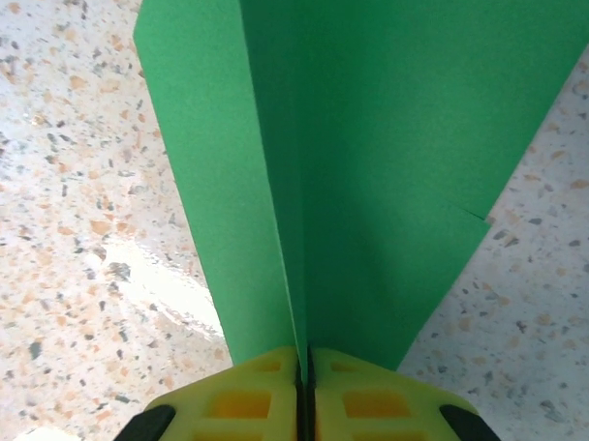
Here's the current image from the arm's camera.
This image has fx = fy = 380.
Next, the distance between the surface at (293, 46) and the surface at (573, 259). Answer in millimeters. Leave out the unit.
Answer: 82
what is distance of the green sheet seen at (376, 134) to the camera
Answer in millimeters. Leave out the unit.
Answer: 88
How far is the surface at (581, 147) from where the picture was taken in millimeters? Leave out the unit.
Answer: 84
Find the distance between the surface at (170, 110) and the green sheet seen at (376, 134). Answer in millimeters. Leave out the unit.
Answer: 52
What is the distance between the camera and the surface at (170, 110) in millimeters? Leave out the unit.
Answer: 96
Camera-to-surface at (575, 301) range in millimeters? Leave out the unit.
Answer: 86
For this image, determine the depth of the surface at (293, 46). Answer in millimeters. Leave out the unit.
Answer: 90
